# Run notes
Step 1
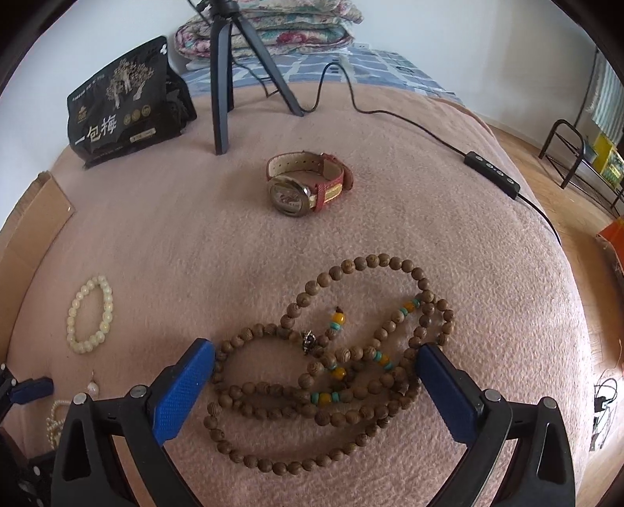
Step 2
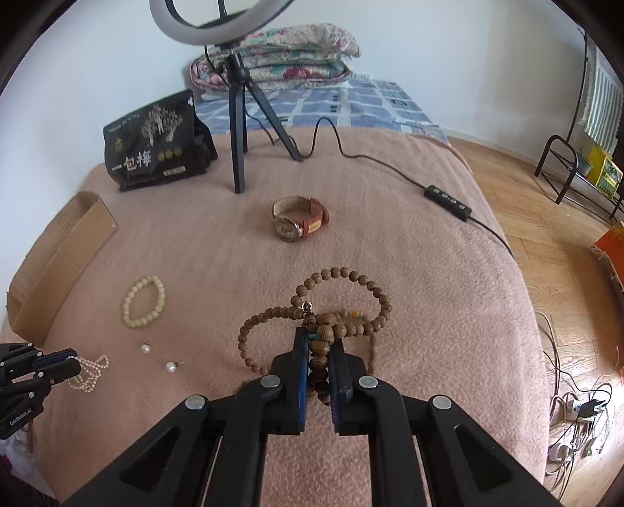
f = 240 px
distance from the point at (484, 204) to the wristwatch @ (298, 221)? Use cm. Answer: 28.5 centimetres
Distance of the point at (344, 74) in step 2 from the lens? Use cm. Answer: 82.2 centimetres
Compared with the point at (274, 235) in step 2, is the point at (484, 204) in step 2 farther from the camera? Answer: yes
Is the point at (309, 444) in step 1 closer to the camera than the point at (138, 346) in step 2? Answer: yes
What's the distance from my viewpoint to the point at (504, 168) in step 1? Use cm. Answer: 21.4 centimetres
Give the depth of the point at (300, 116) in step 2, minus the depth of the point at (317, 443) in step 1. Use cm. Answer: 49.5 centimetres
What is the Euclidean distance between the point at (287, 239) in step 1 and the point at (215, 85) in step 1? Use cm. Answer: 19.0 centimetres
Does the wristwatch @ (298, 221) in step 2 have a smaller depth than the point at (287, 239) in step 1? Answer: no
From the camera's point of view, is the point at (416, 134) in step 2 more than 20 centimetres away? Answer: yes
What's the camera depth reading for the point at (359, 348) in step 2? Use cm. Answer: 17.1 centimetres
